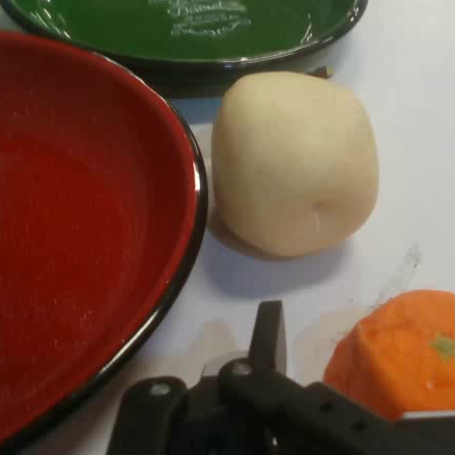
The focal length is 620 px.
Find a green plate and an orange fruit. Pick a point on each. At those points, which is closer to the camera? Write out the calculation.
Green plate: pixel (178, 8), depth ≈ 41.3 cm
Orange fruit: pixel (428, 362), depth ≈ 18.6 cm
Compare the depths: 18.6 < 41.3
Closer: orange fruit
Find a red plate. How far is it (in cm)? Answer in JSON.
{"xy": [64, 228], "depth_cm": 26.7}
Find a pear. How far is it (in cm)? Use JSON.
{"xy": [294, 162], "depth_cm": 23.1}
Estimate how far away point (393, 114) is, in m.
0.358
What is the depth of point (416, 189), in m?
0.313
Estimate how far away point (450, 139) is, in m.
0.347
